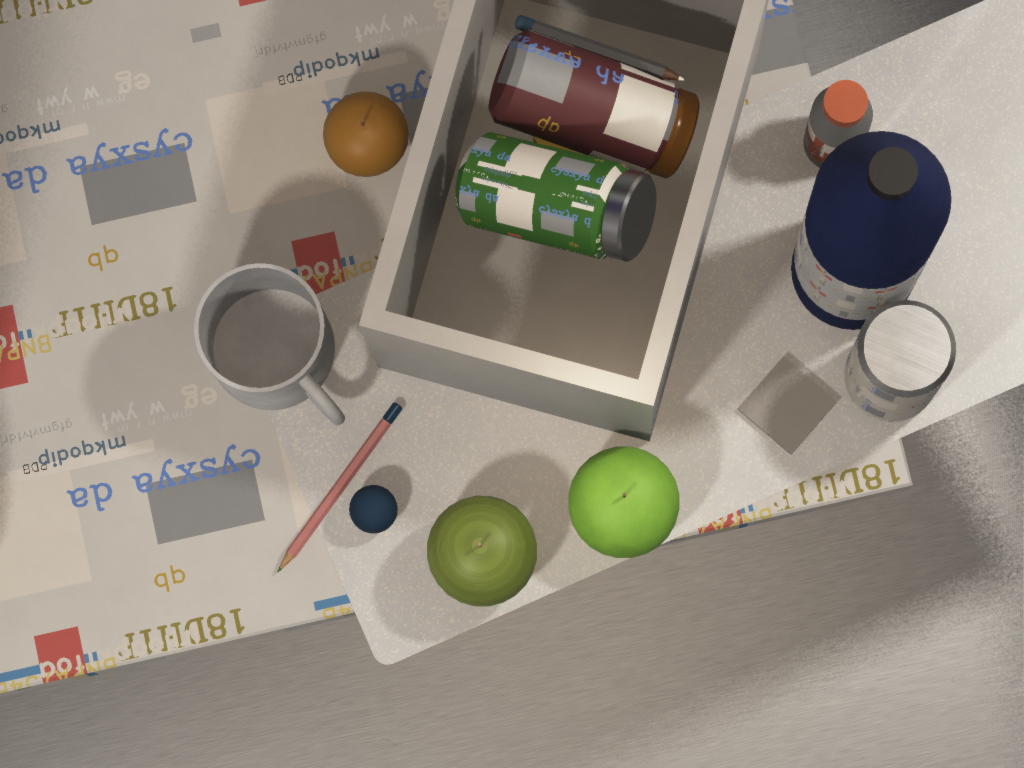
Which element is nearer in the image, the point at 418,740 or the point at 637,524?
the point at 637,524

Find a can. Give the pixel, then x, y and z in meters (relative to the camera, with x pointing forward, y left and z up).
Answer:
[899, 360], at (2.047, -0.258, 0.016)

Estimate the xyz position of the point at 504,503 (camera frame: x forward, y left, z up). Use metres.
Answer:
(2.113, 0.005, -0.082)

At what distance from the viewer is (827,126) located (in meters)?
2.10

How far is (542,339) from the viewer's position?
2178 millimetres

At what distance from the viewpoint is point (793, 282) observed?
2.18 metres

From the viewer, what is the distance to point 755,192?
2.19 m

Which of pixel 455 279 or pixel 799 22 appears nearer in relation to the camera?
pixel 455 279

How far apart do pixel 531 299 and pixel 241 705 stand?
78.8cm

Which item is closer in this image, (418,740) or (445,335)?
(445,335)

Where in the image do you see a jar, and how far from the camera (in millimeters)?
(593,104), 2048 millimeters

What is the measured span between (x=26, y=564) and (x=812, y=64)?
3.492ft

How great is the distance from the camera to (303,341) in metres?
2.18

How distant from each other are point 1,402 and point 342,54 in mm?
349

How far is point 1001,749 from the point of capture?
2.81 m

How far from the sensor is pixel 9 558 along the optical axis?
216.8cm

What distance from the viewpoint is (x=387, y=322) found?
2013mm

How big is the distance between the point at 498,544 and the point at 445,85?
313mm

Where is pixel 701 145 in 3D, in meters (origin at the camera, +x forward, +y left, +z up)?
(2.196, -0.135, 0.170)
